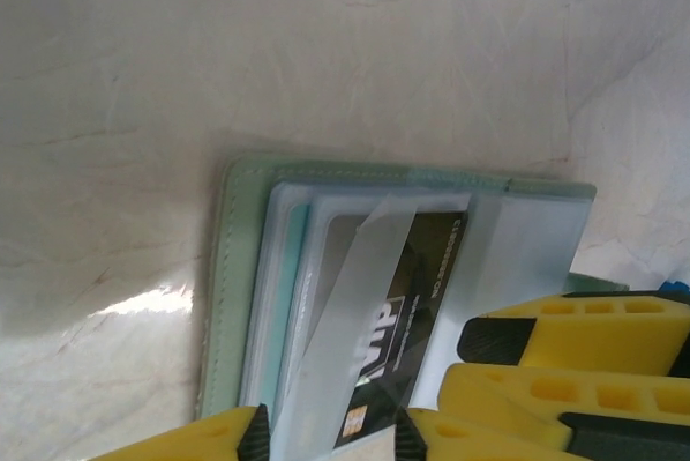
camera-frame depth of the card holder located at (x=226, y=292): 11.6 cm
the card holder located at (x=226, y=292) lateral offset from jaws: 2.7 cm left
